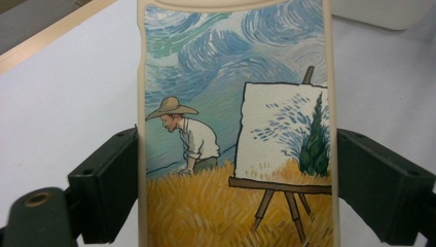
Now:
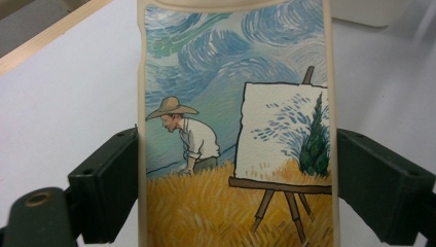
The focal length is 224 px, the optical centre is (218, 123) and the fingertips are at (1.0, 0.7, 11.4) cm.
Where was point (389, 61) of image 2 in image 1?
[405, 64]
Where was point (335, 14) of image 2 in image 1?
[350, 16]
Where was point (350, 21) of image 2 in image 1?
[366, 23]
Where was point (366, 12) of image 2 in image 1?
[384, 15]
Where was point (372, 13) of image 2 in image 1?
[391, 16]
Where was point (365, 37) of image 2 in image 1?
[382, 40]
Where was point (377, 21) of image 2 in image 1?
[395, 23]
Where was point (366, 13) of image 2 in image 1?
[384, 16]
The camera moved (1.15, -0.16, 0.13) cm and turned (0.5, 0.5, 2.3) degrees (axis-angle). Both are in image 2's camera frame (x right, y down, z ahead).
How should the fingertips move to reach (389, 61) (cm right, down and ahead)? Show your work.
Match in image 1: (405, 64)
Lens distortion: small, but the point shifts too little to triangulate reliably
Estimated depth ≈ 21.4 cm
Right of the camera ≈ 16.5 cm
Down from the camera ≈ -6.0 cm
From the fingertips = (right, down, depth) − fingertips = (16.5, -6.0, 21.4) − (1.0, 0.7, 11.4) = (15.5, -6.7, 10.0) cm
Between the fingers? no
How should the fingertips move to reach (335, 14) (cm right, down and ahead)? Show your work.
Match in image 1: (350, 16)
Lens distortion: small
Corrected for the turn = (350, 16) rotated by (-0.5, -0.5, -2.3) degrees = (343, 14)
Disparity in x = 343 − 335 = 8 px, too small to triangulate
Estimated depth ≈ 24.7 cm
Right of the camera ≈ 13.1 cm
Down from the camera ≈ -12.1 cm
From the fingertips = (right, down, depth) − fingertips = (13.1, -12.1, 24.7) − (1.0, 0.7, 11.4) = (12.1, -12.8, 13.3) cm
Between the fingers? no
